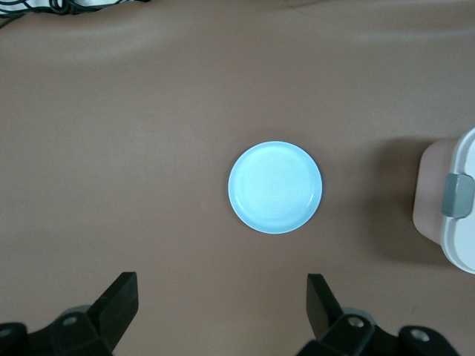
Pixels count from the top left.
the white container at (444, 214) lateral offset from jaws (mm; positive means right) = 324
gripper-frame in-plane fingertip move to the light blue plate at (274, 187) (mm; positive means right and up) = [81, 13]
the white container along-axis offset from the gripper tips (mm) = 274
